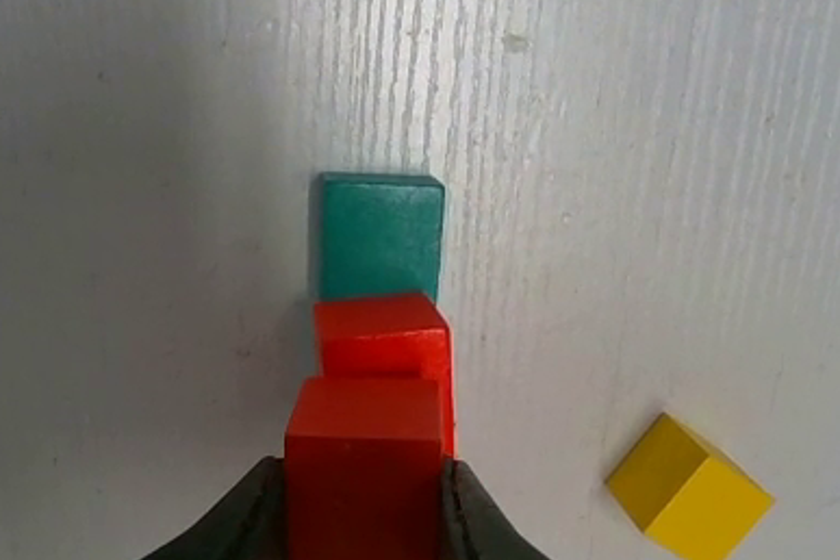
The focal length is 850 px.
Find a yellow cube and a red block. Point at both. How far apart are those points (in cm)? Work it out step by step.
Yellow cube: at (678, 489), depth ~ 20.2 cm
Red block: at (365, 446), depth ~ 13.6 cm
Difference in the image plane ~ 7.3 cm
Depth difference = 20.2 - 13.6 = 6.6 cm
Straight-line distance = sqrt(difference in the image plane**2 + depth difference**2) = sqrt(7.3**2 + 6.6**2) = 9.8 cm
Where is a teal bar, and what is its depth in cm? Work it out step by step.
Pixel: (380, 220)
Edges: (320, 237), (441, 237)
Size in the image = 441 - 320 = 121 px
Actual size ~ 2.6 cm
Depth = focal length * actual size / size in the image = 850 * 2.6 / 121 = 18.3 cm
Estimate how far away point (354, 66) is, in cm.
17.6
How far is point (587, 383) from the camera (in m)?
0.213
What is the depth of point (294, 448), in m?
0.135
